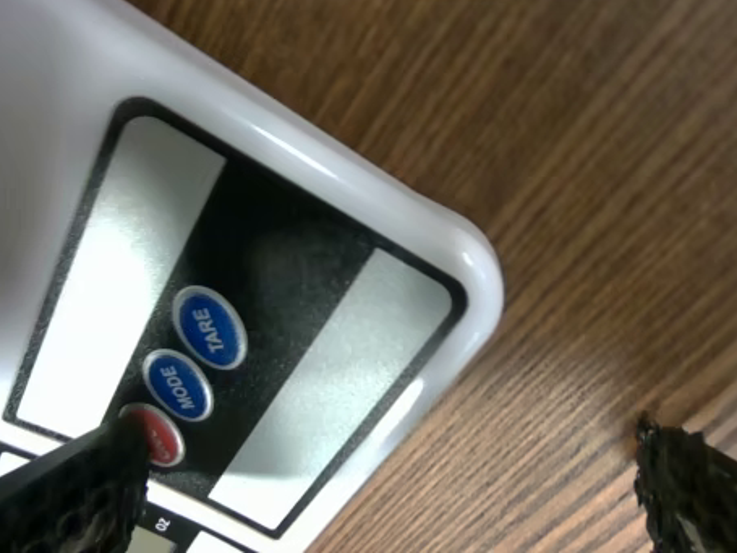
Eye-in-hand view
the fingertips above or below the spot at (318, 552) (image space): above
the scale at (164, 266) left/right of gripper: left
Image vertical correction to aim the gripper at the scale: up
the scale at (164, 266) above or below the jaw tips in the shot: above
